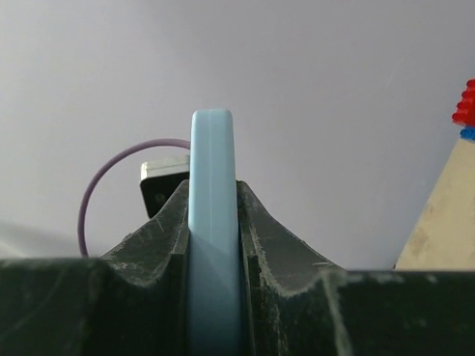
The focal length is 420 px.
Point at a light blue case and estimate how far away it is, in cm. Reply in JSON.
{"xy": [213, 278], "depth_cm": 9.2}
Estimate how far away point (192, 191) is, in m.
0.107
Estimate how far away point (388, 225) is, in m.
0.756
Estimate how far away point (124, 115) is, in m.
0.831
